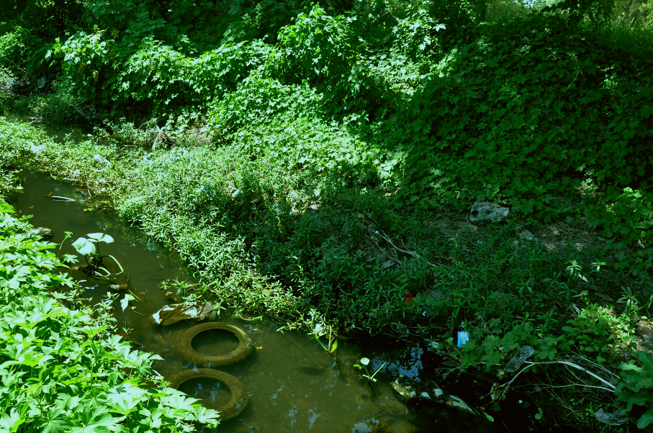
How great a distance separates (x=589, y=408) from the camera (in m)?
3.40

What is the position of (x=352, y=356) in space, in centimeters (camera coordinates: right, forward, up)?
(26, 414, -141)

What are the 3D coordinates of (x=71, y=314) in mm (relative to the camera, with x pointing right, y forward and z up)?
(-1678, 2664, -644)

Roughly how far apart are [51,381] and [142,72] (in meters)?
8.81

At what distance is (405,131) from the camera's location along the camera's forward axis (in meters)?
6.53

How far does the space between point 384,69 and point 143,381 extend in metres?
6.92

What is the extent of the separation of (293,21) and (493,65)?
184 inches

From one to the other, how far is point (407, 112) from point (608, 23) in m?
3.80

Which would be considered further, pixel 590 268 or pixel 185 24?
pixel 185 24

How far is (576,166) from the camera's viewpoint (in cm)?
551

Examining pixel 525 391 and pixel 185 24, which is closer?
pixel 525 391

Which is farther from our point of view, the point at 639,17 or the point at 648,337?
the point at 639,17

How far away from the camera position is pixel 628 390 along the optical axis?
10.6 feet

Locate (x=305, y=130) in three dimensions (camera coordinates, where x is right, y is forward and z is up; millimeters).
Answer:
(-356, 7121, 1472)

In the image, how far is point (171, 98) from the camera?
363 inches

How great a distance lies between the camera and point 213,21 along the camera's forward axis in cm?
1151

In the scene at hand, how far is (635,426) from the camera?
10.6 ft

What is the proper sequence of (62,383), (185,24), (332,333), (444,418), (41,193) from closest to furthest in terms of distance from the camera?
(62,383) < (444,418) < (332,333) < (41,193) < (185,24)

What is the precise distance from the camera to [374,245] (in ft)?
16.8

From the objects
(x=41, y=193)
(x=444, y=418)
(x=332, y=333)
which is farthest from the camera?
(x=41, y=193)

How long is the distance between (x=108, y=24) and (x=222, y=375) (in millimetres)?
11267

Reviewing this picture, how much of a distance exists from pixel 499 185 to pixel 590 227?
1.13 meters

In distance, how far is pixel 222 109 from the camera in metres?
8.19
